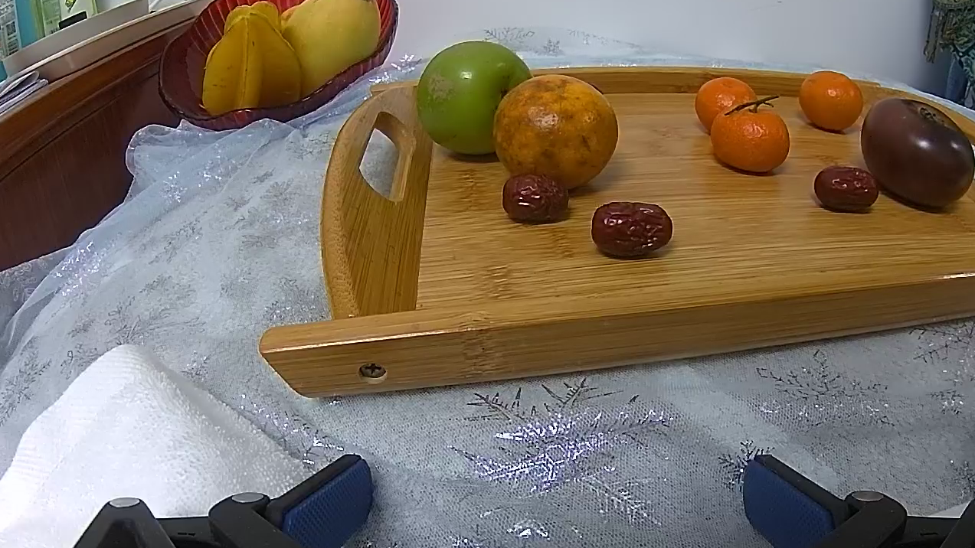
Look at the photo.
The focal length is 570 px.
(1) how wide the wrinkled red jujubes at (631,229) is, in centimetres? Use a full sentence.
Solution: The wrinkled red jujubes at (631,229) is roughly 2.0 cm across.
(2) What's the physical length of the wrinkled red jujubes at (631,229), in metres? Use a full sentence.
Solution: Along its longest axis, the wrinkled red jujubes at (631,229) measures 0.030 m.
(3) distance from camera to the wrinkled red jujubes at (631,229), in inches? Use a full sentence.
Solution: The wrinkled red jujubes at (631,229) lies at roughly 7.8 in from the camera.
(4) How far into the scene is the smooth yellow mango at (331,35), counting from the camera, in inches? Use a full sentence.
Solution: In camera coordinates, the smooth yellow mango at (331,35) has a depth of 14.2 in.
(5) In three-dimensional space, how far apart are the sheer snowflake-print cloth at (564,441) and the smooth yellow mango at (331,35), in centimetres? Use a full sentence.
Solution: The distance of the sheer snowflake-print cloth at (564,441) from the smooth yellow mango at (331,35) is about 36.3 cm.
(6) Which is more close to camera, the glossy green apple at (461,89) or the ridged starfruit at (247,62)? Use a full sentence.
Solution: When the glossy green apple at (461,89) and the ridged starfruit at (247,62) are compared by distance to the camera, the closer is the glossy green apple.
